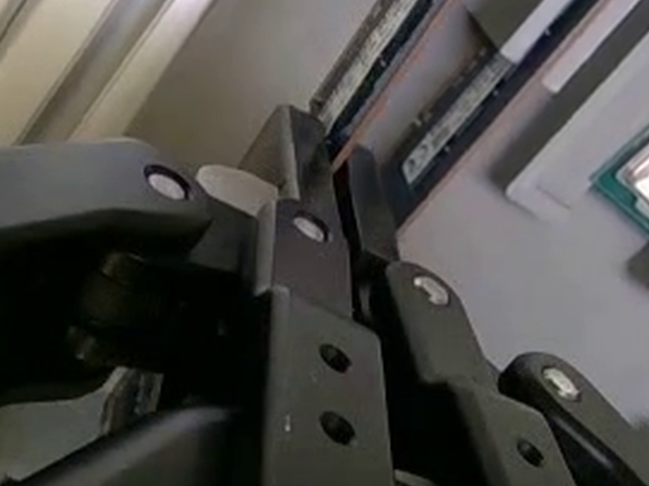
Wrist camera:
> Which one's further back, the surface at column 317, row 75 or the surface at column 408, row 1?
surface at column 317, row 75
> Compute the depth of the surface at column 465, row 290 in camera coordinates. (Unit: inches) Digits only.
9.4
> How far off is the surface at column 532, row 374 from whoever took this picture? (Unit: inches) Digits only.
4.7
